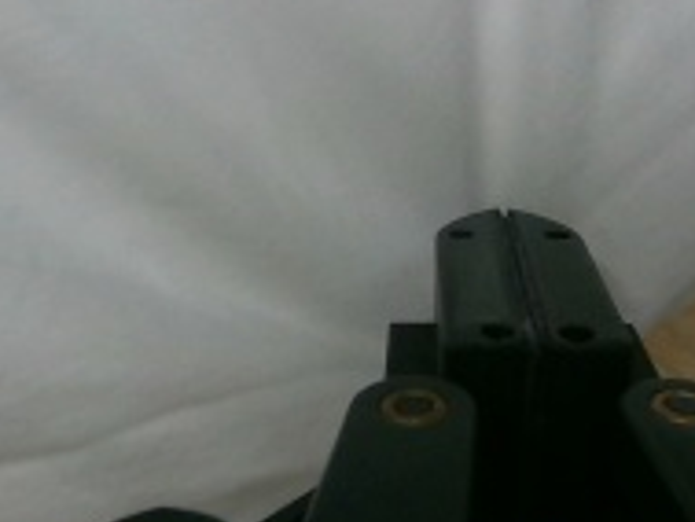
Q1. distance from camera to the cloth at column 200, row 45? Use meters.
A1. The cloth at column 200, row 45 sits about 0.152 m away.

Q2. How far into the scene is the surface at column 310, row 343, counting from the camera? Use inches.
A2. Roughly 5.5 in.

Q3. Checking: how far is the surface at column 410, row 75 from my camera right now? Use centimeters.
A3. I'd estimate 14.5 cm.

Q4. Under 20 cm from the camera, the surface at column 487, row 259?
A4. yes

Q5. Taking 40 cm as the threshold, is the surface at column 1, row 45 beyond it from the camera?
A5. no

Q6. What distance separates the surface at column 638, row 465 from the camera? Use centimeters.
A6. That's 6.8 cm.

